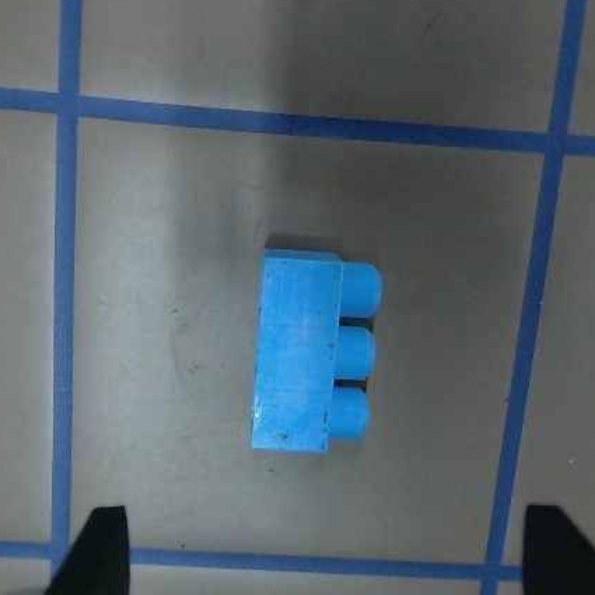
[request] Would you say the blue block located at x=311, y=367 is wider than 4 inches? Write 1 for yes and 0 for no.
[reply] 0
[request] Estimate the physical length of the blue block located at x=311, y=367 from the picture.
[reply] 3.8 inches
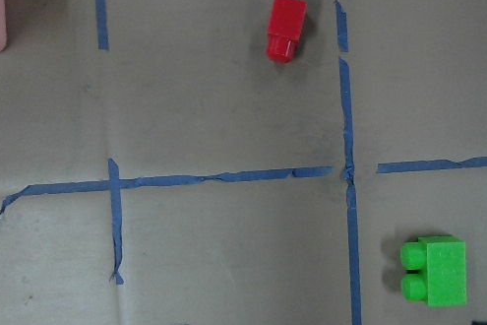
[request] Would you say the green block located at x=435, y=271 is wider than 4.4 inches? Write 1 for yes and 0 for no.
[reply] 0
